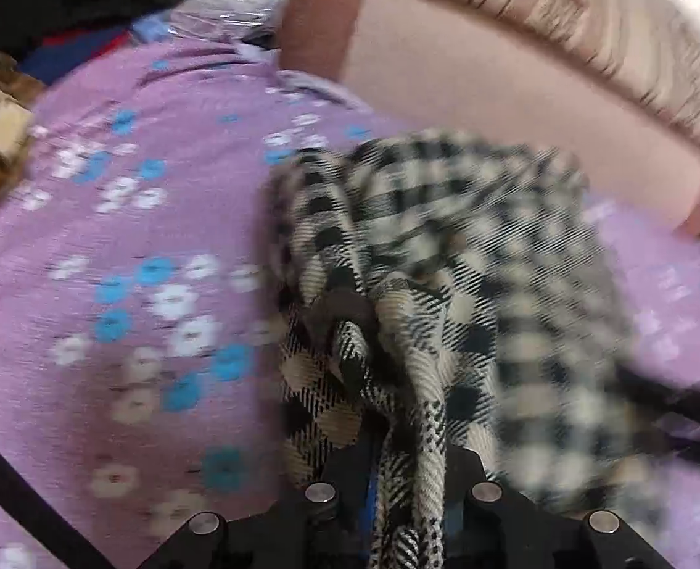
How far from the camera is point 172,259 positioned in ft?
0.721

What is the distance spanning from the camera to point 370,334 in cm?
12.7

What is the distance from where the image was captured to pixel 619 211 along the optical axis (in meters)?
0.452

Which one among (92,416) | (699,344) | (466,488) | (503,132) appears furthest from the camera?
(503,132)

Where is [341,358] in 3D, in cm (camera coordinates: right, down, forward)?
(-0.3, 2.5, 12.8)

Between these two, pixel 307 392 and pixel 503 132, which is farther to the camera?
pixel 503 132

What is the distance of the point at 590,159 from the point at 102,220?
1.922ft

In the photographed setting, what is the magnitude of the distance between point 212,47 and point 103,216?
275 millimetres

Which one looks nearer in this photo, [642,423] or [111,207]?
[642,423]

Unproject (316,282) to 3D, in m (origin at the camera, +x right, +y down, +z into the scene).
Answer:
(-0.014, -0.001, 0.161)

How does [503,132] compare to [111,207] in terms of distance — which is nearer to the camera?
[111,207]

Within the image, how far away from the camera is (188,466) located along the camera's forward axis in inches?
5.88

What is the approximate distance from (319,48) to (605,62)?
14.73 inches

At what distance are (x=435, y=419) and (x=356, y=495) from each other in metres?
0.028

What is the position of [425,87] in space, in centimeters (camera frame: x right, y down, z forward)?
(8.6, -25.1, 42.8)

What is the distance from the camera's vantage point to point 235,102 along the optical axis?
1.177ft

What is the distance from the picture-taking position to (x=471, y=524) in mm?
66

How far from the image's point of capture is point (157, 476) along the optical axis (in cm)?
14.2

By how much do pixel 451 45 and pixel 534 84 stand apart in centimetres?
12.1

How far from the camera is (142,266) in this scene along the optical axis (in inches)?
8.28

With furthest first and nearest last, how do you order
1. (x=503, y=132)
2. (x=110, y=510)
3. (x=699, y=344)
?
(x=503, y=132)
(x=699, y=344)
(x=110, y=510)

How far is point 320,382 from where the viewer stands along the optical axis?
0.492 ft

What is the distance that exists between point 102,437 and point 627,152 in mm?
672
